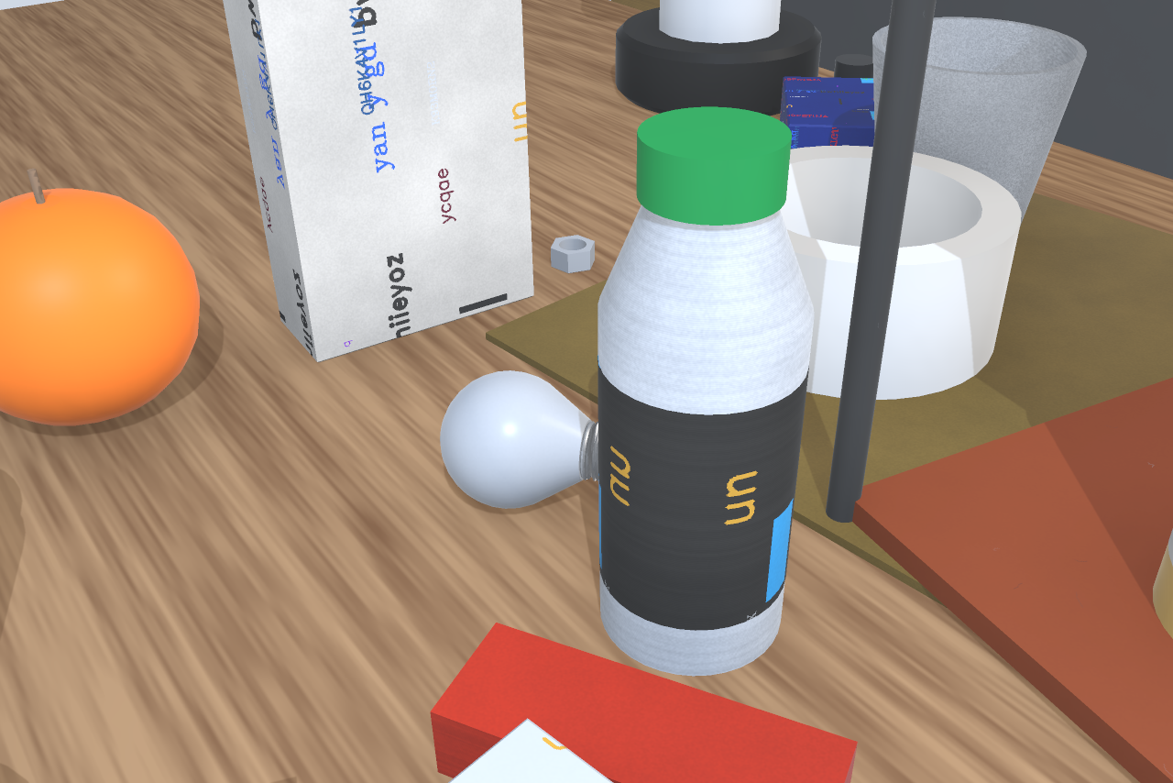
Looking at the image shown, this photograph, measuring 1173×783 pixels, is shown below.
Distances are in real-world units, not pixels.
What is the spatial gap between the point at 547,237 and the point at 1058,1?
2.031 ft

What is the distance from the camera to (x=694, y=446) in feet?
0.76

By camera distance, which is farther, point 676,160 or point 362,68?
point 362,68

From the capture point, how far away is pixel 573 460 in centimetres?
30.5

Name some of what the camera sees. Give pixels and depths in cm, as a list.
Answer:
- bulb (516,440): 29.9 cm
- bottle (701,395): 22.6 cm

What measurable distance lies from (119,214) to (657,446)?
19.9 centimetres

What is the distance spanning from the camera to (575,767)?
0.20 meters

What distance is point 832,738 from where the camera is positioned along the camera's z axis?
0.23 m

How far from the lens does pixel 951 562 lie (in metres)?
0.29

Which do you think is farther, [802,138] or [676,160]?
[802,138]

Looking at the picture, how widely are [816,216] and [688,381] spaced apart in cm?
21.9

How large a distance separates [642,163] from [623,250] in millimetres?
21

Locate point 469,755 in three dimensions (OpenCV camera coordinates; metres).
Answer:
(-0.025, 0.077, 0.238)

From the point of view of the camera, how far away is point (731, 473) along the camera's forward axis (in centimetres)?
23.7

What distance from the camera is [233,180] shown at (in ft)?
1.75

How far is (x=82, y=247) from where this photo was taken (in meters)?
0.33

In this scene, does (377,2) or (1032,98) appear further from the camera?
(1032,98)

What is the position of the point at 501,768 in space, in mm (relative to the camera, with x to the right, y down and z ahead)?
(-15, 68, 204)
